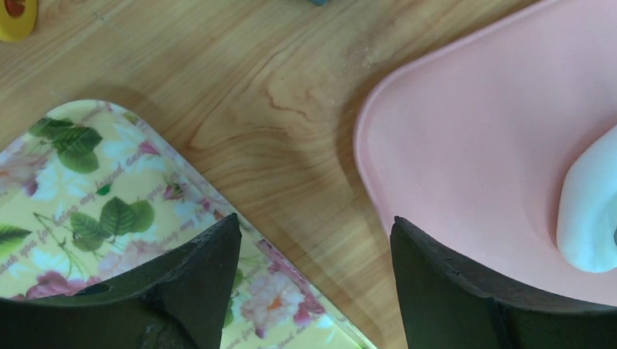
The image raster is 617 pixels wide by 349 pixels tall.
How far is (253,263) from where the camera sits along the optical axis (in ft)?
0.558

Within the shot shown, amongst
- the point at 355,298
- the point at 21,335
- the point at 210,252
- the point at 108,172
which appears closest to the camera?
the point at 21,335

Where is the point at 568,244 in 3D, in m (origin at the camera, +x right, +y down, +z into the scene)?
(0.142, 0.038, 0.184)

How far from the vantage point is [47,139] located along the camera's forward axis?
13.6 cm

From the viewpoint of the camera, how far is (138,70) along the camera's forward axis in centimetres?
14.4

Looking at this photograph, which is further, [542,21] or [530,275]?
[530,275]

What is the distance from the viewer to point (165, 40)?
142 mm

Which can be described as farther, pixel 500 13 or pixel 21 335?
pixel 500 13

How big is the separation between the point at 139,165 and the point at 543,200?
0.674ft

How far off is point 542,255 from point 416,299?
0.137m

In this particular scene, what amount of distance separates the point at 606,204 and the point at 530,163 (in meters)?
0.045

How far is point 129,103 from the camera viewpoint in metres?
0.146

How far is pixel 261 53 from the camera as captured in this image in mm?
149

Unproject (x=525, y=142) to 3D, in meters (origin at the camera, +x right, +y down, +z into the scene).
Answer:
(0.112, -0.017, 0.176)

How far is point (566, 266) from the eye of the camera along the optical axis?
20.3 centimetres

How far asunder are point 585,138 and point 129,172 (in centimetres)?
22.7

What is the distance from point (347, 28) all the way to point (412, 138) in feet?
0.192

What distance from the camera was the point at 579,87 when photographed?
17.2 cm

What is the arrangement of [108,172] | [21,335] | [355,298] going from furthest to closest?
[355,298]
[108,172]
[21,335]

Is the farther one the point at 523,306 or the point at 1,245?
the point at 1,245

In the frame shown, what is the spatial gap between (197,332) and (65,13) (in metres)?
0.127

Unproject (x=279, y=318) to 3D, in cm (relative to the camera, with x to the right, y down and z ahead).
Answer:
(-1.5, 7.5, 18.0)

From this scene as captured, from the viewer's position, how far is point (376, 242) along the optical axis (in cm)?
18.1
